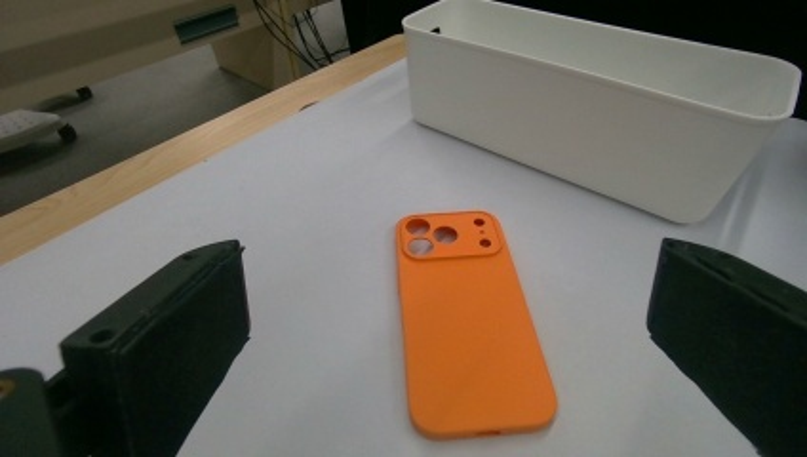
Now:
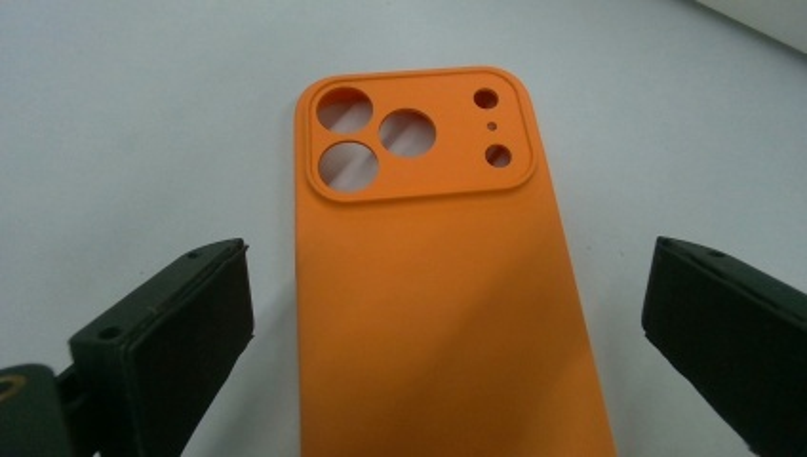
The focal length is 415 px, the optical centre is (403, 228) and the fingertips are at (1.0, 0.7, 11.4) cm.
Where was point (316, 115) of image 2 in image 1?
[405, 228]
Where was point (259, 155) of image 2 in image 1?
[378, 247]
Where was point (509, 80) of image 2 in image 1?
[489, 215]
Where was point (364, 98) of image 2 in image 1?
[426, 223]
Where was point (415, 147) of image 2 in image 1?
[449, 241]
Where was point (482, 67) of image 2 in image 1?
[476, 210]
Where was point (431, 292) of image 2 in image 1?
[459, 294]
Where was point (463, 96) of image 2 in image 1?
[468, 221]
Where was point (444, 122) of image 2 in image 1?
[461, 230]
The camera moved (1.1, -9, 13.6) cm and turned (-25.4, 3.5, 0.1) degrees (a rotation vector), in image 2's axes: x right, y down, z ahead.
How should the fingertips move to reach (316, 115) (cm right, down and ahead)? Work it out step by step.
In image 1: (405, 228)
Lens distortion: small
Corrected for the turn = (405, 228) rotated by (25.4, -3.5, -0.1) degrees = (378, 31)
Parallax in y = 31 - 115 = -84 px
Pixels from centre = 31 - 228 = -197 px
Depth = (focal length * move down - pixels from centre * move ahead) / parallax = (415 * (-9) - (-197) * 13.6) / (-84) = (-3735 - (-2679.2)) / (-84) = -1055.8 / (-84) = 12.6 cm
Right of the camera = (x - centre x) * depth / focal length = (316 - 403) * 12.6 / 415 = -2.6 cm
Down from the camera = (y - centre y) * depth / focal length = (115 - 228) * 12.6 / 415 = -3.4 cm
Offset = (right, down, depth) - fingertips = (-2.6, -3.4, 12.6) - (1.0, 0.7, 11.4) = (-3.6, -4.1, 1.2) cm
If I closed now, would that point be between the fingertips? no
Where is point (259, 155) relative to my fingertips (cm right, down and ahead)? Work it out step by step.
In image 1: (378, 247)
Lens distortion: small
Corrected for the turn = (378, 247) rotated by (25.4, -3.5, -0.1) degrees = (349, 53)
Parallax in y = 53 - 155 = -102 px
Pixels from centre = 53 - 228 = -175 px
Depth = (focal length * move down - pixels from centre * move ahead) / parallax = (415 * (-9) - (-175) * 13.6) / (-102) = (-3735 - (-2380)) / (-102) = -1355 / (-102) = 13.3 cm
Right of the camera = (x - centre x) * depth / focal length = (259 - 403) * 13.3 / 415 = -4.6 cm
Down from the camera = (y - centre y) * depth / focal length = (155 - 228) * 13.3 / 415 = -2.3 cm
Offset = (right, down, depth) - fingertips = (-4.6, -2.3, 13.3) - (1.0, 0.7, 11.4) = (-5.6, -3.0, 1.9) cm
If I closed now, would that point be between the fingertips? no
